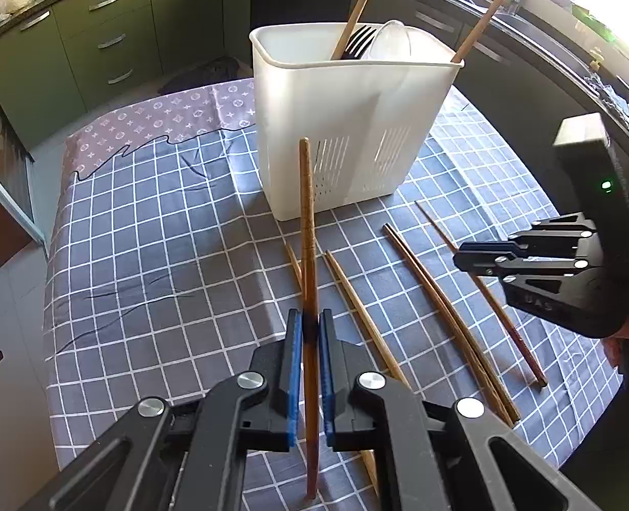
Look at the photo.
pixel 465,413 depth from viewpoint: 6.4 cm
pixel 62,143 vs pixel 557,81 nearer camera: pixel 557,81
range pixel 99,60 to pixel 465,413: 173.9 cm
